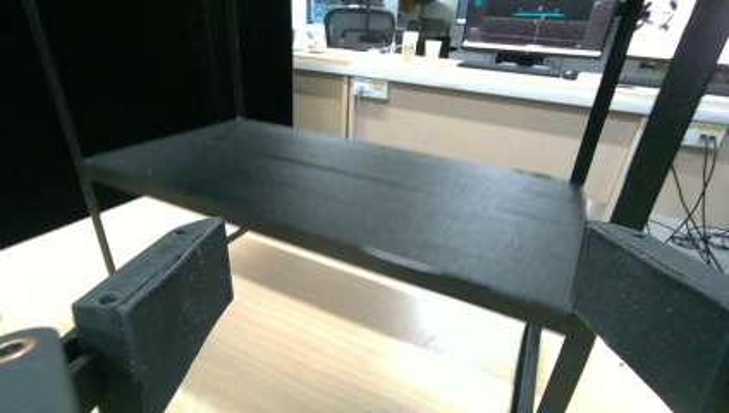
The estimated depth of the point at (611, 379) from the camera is 35 centimeters.
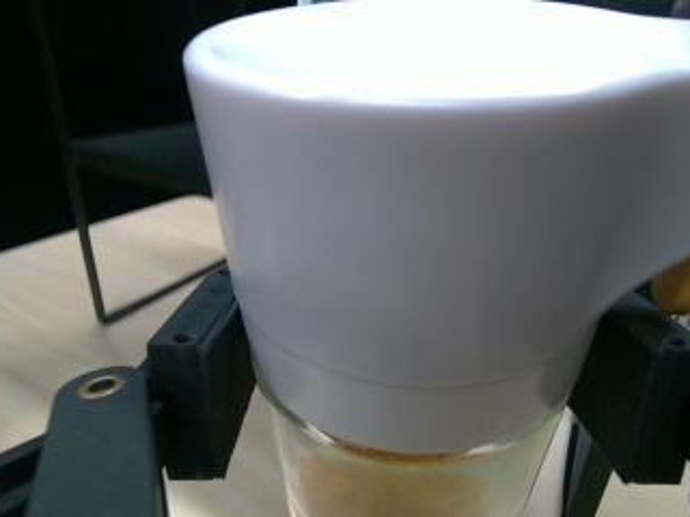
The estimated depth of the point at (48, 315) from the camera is 45 centimeters.
